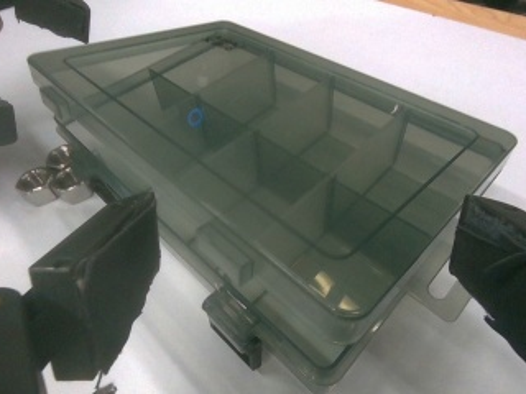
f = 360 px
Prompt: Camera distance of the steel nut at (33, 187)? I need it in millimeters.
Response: The steel nut at (33, 187) sits about 206 mm away.

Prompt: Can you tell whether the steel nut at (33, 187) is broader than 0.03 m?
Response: no

